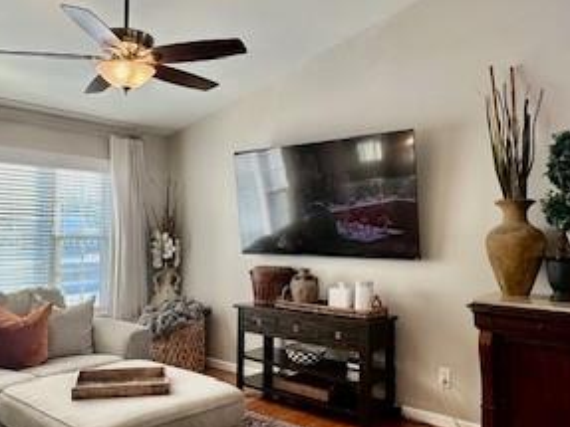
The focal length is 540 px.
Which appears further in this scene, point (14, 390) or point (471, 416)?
point (471, 416)

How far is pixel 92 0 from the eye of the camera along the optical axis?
9.58 feet

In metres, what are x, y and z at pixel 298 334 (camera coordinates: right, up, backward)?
(0.08, -0.85, -3.78)

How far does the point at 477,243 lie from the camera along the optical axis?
136 inches

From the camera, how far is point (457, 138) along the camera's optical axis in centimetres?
354

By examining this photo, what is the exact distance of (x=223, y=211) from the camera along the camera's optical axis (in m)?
4.83

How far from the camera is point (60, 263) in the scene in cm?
451

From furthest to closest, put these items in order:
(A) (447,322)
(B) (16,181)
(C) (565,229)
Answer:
(B) (16,181), (A) (447,322), (C) (565,229)

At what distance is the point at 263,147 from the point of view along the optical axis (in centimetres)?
443

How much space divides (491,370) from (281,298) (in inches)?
63.2

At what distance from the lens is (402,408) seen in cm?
370

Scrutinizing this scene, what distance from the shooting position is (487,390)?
9.50 feet

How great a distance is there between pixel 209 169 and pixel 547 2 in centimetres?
289

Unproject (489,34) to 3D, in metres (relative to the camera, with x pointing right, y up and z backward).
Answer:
(1.23, 1.09, -3.46)

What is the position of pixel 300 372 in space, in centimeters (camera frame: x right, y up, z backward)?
(10, -115, -393)

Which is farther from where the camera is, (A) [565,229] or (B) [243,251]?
(B) [243,251]

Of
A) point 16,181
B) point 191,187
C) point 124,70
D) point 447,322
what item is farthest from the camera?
point 191,187

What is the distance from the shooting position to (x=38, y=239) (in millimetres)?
4363

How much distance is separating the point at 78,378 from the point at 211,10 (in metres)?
2.22

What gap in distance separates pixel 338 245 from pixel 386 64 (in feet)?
4.28

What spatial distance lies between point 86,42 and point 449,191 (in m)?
2.48

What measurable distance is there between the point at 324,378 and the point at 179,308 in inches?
56.4

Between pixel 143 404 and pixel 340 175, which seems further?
pixel 340 175
